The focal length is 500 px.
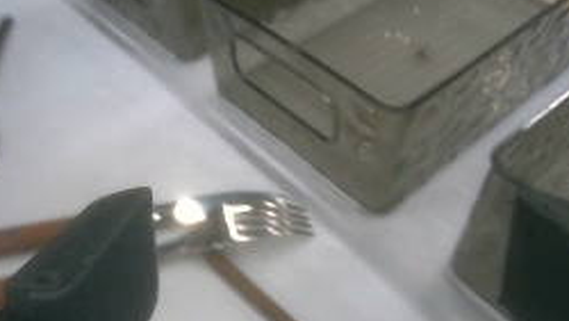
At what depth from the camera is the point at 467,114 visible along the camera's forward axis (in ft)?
0.849

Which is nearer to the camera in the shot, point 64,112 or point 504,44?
point 504,44

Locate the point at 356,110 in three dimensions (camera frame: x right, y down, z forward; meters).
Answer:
(0.032, -0.022, 0.223)

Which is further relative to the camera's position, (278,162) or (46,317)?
(278,162)

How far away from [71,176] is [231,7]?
135mm

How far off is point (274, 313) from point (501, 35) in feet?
0.887

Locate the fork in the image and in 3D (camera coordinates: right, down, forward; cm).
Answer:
[242, 219], at (-2.2, 3.1, 26.0)

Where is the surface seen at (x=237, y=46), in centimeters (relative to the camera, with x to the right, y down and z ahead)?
(-2.6, -6.4, 28.2)

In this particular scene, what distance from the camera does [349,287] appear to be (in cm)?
23.5

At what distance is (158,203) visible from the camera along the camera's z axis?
0.275 metres

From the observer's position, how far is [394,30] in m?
0.374

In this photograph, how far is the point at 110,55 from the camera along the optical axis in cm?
37.1

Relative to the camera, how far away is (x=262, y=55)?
0.275m

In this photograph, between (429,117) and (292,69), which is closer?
(429,117)

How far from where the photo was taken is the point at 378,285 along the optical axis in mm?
236

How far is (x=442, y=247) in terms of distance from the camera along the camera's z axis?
24.9 centimetres

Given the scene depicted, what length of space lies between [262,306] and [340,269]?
42mm

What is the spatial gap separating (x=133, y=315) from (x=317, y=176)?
0.206 m
